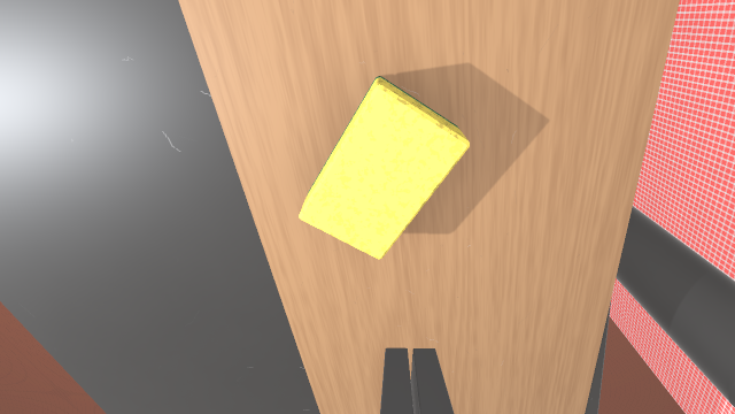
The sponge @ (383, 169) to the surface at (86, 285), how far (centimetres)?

29.0

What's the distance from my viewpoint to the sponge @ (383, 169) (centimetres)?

21.4

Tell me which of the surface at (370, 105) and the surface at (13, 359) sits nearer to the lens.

surface at (370, 105)

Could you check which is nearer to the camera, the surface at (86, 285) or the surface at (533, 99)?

surface at (533, 99)

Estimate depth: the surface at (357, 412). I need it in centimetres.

38.7

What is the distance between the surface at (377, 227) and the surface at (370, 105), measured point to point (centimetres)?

7.9

